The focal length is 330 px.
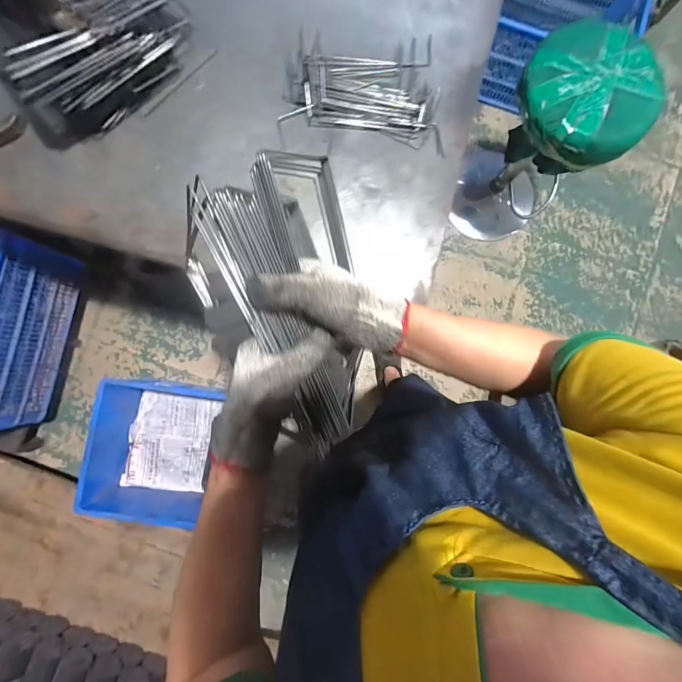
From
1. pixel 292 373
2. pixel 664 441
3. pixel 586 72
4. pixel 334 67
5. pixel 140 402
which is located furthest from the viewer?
pixel 140 402

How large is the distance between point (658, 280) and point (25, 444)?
250.5cm

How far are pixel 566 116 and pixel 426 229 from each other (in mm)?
527

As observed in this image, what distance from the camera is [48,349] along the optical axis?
109.3 cm

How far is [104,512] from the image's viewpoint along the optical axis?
1075 millimetres

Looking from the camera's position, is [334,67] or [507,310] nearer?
[334,67]

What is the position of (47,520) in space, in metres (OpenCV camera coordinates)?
(-0.991, 0.608, 1.121)

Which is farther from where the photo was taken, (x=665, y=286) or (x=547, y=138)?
(x=665, y=286)

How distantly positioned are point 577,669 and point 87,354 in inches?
61.30

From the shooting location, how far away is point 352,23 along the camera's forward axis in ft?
2.039

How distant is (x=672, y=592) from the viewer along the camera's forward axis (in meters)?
0.132

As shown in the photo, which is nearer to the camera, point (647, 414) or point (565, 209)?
point (647, 414)

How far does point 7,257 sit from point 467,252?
4.811 ft

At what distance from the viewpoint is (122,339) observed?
127.3cm

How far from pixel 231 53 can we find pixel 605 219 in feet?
4.852

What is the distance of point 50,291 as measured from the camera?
106.9 cm

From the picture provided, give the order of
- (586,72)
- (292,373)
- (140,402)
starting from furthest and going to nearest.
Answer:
(140,402)
(586,72)
(292,373)

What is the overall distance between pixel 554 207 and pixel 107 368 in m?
1.846

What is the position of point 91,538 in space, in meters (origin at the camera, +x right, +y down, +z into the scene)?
(-0.823, 0.652, 1.095)

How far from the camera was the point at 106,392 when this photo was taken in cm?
104.5

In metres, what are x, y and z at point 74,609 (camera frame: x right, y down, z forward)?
(-0.887, 0.894, 1.103)

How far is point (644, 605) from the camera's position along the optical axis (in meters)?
0.135

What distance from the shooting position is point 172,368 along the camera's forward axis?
128.5 cm
